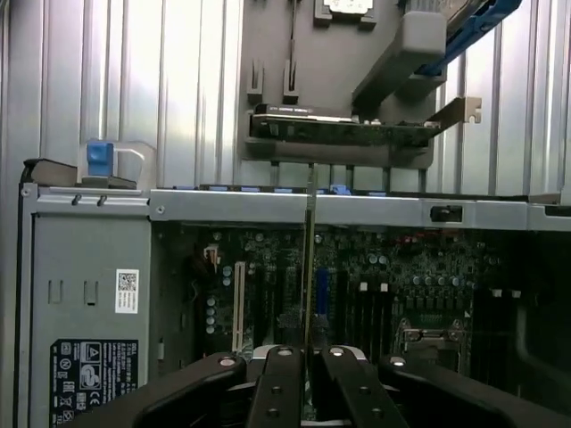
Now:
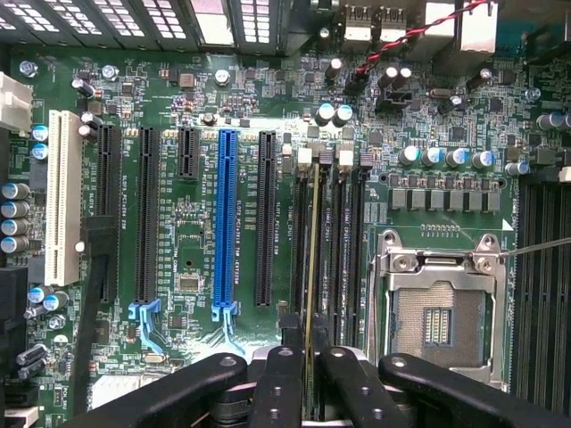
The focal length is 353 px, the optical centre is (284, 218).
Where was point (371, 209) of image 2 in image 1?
[395, 307]
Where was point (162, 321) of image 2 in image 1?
hidden
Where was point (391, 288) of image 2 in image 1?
[405, 349]
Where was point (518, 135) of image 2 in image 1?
[474, 266]
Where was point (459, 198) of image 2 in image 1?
[441, 301]
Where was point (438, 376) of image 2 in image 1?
on the gripper
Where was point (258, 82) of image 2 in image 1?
[336, 241]
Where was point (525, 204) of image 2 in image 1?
[476, 304]
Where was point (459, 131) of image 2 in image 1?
[442, 265]
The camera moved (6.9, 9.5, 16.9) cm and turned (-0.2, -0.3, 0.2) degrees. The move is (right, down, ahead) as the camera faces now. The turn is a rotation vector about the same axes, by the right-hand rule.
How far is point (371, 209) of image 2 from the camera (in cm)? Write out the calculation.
Same point in image 1: (395, 307)
Lens distortion: small
Corrected for the turn = (395, 307) rotated by (0.2, 0.3, -0.2) degrees = (397, 305)
Shift in y = 305 - 209 = 96 px
Pixels from centre = 305 - 218 = 87 px
Depth = (focal length · move down - pixels from centre · move ahead) / shift = (353 · 9.5 - 87 · 16.9) / 96 = (3353.5 - 1470.3) / 96 = 1883.2 / 96 = 19.6 cm
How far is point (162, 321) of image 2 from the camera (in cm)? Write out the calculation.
Same point in image 1: hidden, so can't triangulate
Depth by eye ≈ 18.7 cm
